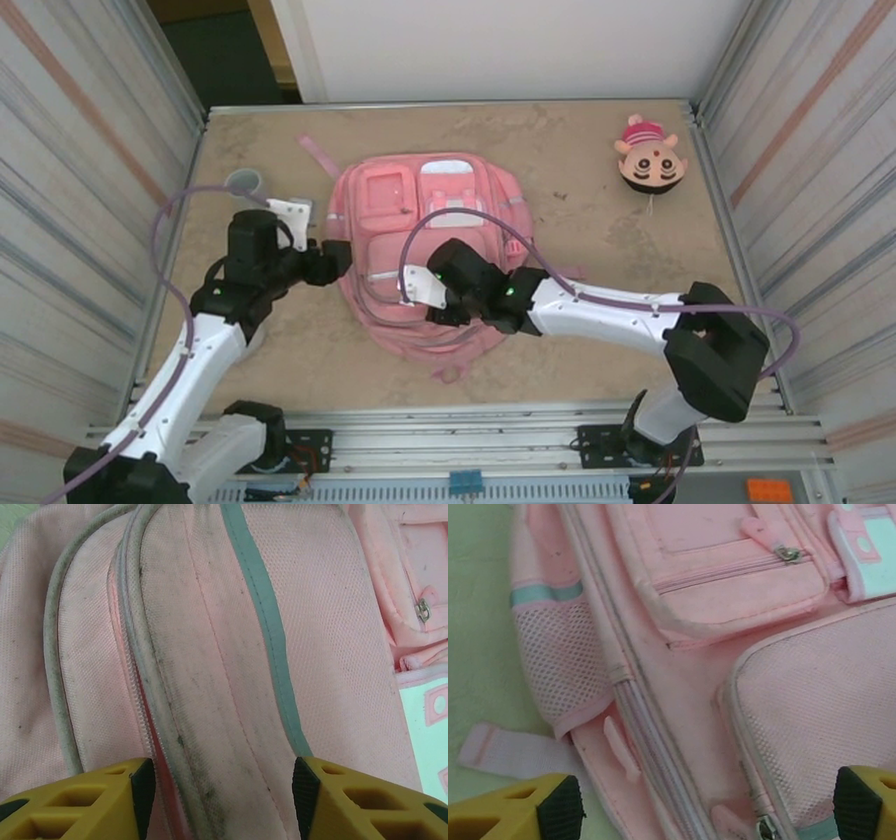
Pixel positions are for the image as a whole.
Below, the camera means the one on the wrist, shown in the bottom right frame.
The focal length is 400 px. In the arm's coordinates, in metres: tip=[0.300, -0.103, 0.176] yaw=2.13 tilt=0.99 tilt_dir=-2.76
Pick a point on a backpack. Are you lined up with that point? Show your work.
Backpack: at (806, 665)
Where the gripper would land if lowered vertically: (641, 831)
Offset right in the image ~ 0.074 m
Offset up in the image ~ 0.077 m
Image right, in the arm's axes = (cos(yaw), sin(yaw)) = (cos(2.13), sin(2.13)) = (-0.531, 0.848)
Image up, in the arm's axes = (-sin(yaw), cos(yaw)) = (-0.848, -0.531)
Move = offset right * image right + offset up * image up = 0.074 * (-0.531, 0.848) + 0.077 * (-0.848, -0.531) = (-0.105, 0.022) m
New position = tip + move = (0.300, -0.103) + (-0.105, 0.022) = (0.195, -0.081) m
Distance to move = sqrt((-0.105)**2 + 0.022**2) = 0.107 m
Lined up (within 0.02 m)? 0.107 >= 0.02, so no
